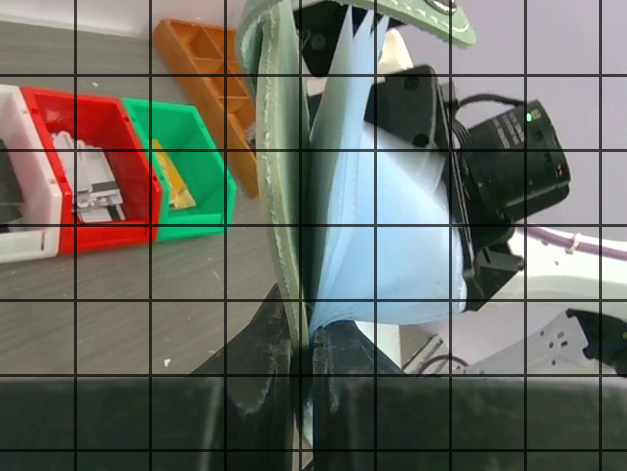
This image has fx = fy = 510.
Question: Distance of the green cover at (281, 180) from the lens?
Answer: Maybe 10.1 cm.

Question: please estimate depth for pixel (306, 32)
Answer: 26.3 cm, roughly.

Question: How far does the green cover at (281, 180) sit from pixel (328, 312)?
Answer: It's about 3.1 cm.

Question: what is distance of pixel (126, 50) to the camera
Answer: Roughly 82.2 cm.

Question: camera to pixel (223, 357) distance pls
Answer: Around 9.0 cm.

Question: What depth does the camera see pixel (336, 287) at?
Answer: Depth: 11.6 cm.

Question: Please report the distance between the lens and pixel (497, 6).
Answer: 82.6 cm.

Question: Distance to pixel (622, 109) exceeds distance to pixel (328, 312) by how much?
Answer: 65.0 cm behind.

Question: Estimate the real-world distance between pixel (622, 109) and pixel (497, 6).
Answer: Around 25.4 cm.

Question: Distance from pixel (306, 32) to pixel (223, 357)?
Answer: I get 21.4 cm.

